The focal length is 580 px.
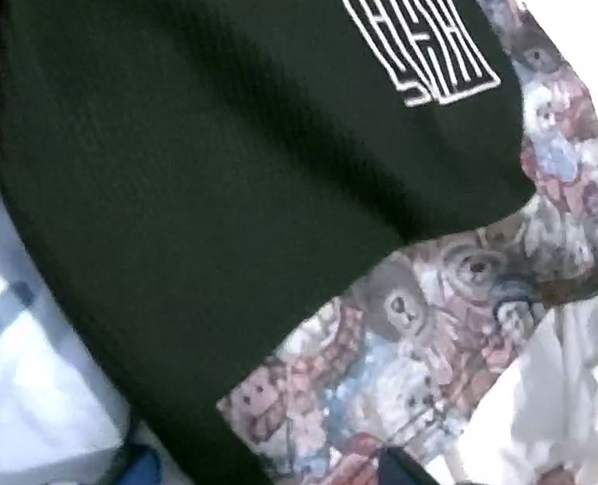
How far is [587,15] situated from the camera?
1.297 feet

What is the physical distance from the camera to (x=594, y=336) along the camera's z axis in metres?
0.328

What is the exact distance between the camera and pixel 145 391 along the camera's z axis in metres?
0.140

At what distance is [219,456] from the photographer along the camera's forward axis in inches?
6.01

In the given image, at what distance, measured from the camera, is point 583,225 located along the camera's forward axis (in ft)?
0.890

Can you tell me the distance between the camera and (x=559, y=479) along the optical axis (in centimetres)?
31.2
